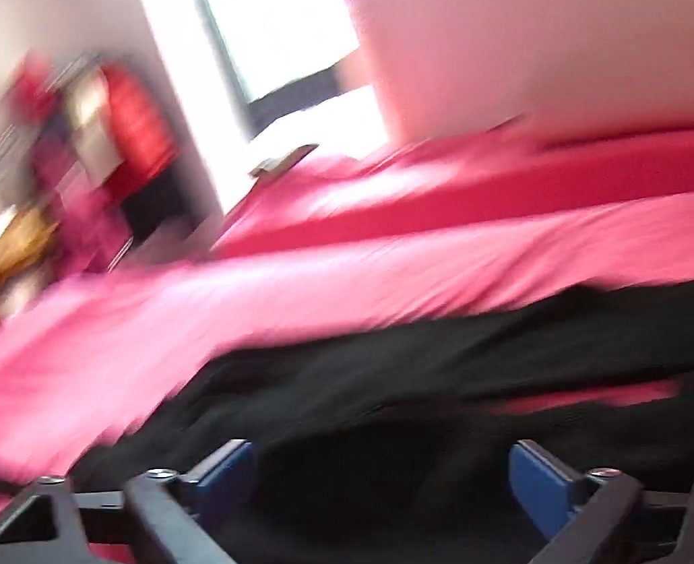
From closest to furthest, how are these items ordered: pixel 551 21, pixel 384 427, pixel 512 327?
pixel 384 427, pixel 512 327, pixel 551 21

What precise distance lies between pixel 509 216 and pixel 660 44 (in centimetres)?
58.1

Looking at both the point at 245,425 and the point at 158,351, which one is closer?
the point at 245,425

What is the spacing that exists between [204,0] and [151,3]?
279 millimetres

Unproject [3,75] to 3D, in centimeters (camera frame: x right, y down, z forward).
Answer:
(-188.4, -117.3, 210.4)

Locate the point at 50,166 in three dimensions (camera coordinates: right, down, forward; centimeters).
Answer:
(-135.8, -55.8, 197.6)

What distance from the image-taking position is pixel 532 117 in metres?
1.07

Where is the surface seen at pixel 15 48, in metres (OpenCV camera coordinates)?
(-1.891, -1.370, 2.171)

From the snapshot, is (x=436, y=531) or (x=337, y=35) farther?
(x=337, y=35)

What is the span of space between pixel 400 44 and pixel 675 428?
177.1cm

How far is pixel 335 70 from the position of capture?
2.06 metres

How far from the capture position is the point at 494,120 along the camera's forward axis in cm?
167.4

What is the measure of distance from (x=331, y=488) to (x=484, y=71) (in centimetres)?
166.0

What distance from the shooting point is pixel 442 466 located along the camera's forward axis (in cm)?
27.5

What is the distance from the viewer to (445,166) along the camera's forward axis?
127.0 centimetres

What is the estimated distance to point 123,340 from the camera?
836 millimetres

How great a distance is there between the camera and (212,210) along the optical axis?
2.51 metres

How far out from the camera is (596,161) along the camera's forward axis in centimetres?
91.4

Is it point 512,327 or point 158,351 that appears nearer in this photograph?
point 512,327

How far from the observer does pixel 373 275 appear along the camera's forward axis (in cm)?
68.1

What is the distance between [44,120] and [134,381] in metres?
2.12

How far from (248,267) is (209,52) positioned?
1.92m

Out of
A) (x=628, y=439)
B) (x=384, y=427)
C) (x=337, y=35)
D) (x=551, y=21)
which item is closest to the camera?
(x=628, y=439)
